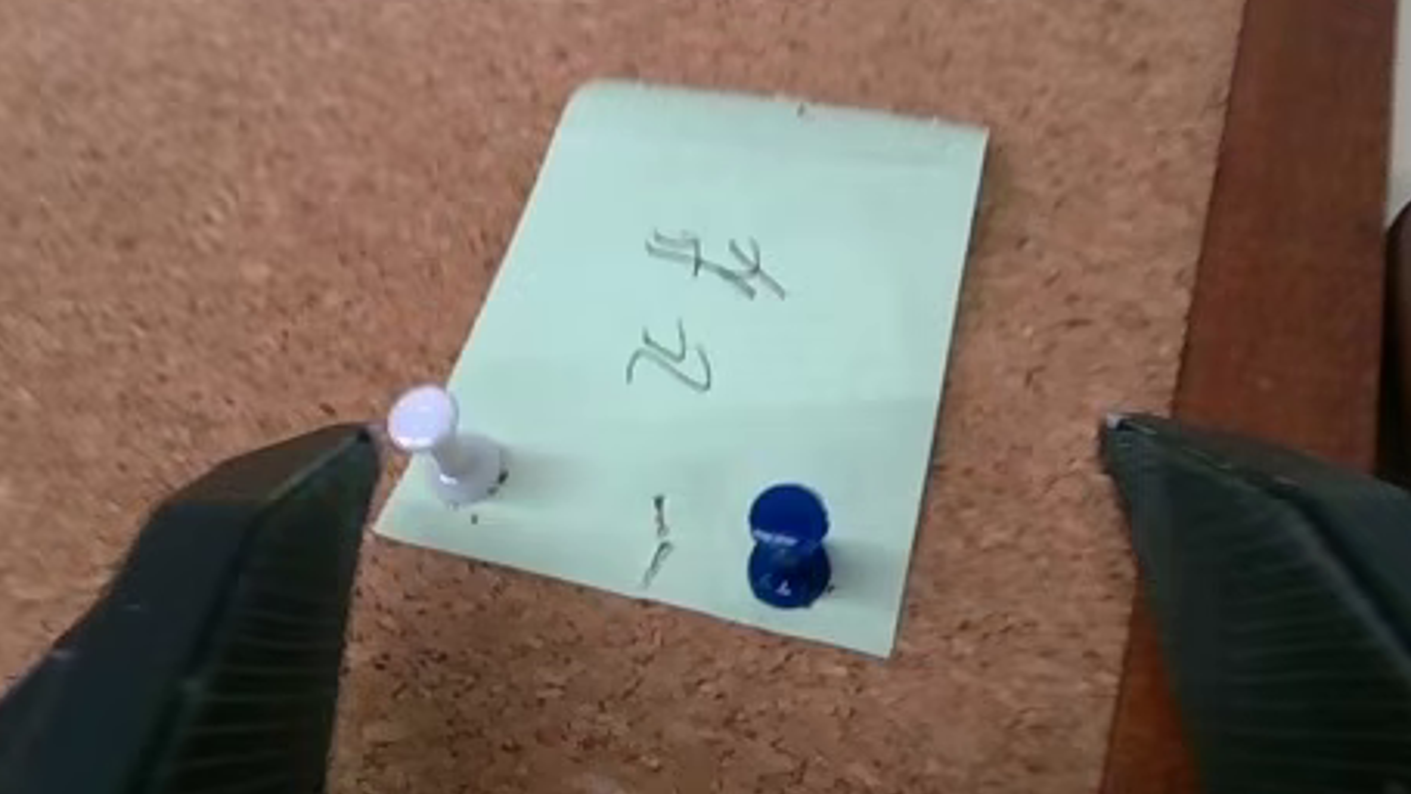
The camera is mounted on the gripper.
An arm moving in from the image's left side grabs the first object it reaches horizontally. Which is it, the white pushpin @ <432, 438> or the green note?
the white pushpin
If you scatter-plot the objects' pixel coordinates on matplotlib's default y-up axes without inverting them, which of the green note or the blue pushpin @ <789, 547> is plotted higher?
the blue pushpin
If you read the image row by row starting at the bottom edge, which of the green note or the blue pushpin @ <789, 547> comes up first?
the blue pushpin
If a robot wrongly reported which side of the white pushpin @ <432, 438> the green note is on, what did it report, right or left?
left
